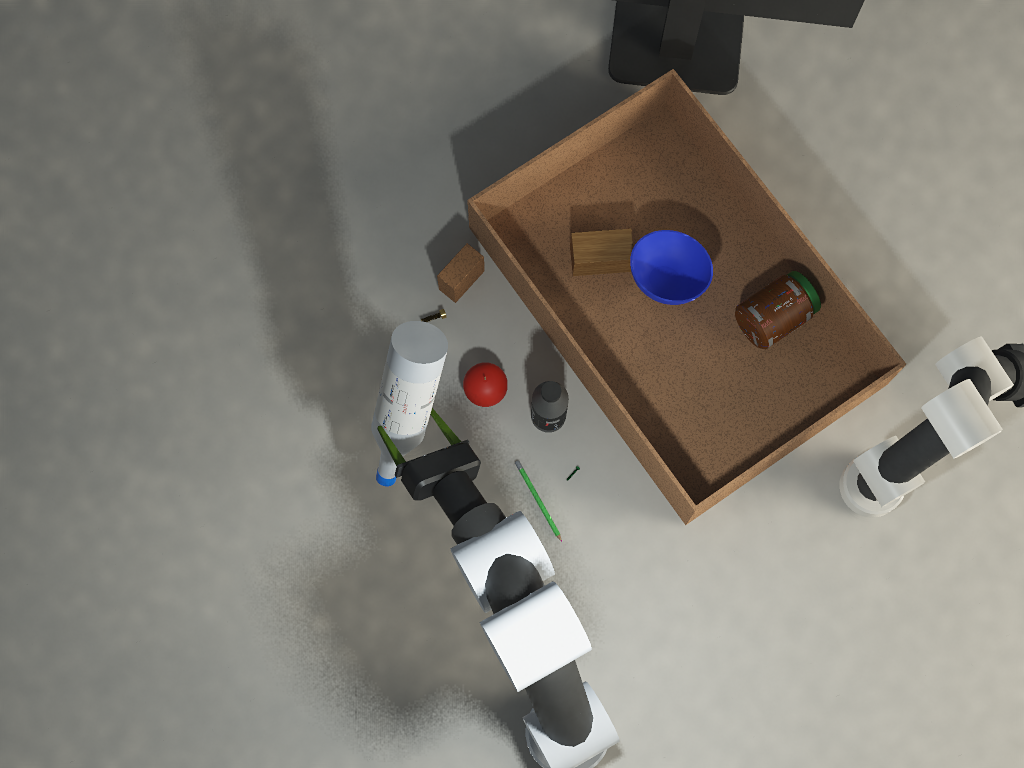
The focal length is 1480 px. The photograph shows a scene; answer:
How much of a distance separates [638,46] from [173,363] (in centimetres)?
94.0

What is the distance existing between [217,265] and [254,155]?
20.1 centimetres

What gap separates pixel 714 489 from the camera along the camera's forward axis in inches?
91.14

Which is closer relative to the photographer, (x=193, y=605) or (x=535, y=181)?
(x=193, y=605)

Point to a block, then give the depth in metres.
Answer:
[601,252], 2.354 metres

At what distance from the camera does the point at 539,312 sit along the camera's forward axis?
91.88 inches

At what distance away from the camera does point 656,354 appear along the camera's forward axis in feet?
7.785

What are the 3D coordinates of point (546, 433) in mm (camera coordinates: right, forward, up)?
(55, 2341, -78)

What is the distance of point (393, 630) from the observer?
7.409ft

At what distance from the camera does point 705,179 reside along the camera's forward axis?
2.453 meters

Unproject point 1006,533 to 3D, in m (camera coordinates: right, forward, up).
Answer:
(0.770, 2.301, -0.233)

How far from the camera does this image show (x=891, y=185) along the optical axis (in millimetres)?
2455

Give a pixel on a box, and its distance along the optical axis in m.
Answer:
(461,273), 2.337 m

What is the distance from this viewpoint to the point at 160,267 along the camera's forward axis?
2412 mm

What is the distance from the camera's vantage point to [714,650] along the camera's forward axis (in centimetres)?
225.2

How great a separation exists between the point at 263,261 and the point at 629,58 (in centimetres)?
70.5

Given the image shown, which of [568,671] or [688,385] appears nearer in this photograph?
[568,671]

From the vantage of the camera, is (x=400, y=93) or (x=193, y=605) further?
(x=400, y=93)

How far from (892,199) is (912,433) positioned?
0.538 metres
